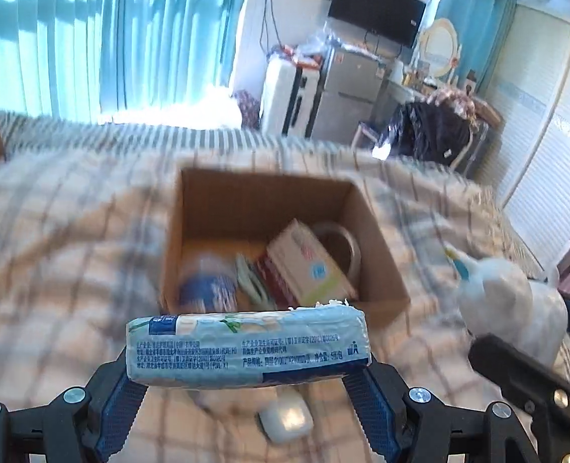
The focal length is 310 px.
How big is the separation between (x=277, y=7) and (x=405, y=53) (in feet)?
3.390

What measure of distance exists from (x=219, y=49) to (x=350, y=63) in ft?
3.084

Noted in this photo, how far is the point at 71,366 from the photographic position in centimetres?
18.2

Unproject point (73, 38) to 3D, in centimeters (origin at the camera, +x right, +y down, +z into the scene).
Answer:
(-104.3, -104.4, 109.2)

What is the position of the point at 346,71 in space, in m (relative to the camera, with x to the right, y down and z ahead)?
(0.419, -1.023, 1.774)

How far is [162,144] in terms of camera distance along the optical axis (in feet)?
1.772

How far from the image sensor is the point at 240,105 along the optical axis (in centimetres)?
187.9

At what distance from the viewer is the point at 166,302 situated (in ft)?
0.681

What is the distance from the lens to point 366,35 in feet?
6.305

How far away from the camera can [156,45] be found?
1.785 m

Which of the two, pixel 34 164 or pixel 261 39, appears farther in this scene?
pixel 261 39

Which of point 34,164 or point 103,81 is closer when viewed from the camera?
point 34,164

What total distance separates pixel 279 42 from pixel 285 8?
10.78 inches

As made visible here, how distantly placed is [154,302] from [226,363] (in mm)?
246

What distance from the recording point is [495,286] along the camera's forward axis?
4.00 inches

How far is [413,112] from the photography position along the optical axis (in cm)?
131.8

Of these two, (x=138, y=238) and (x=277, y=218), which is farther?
(x=277, y=218)
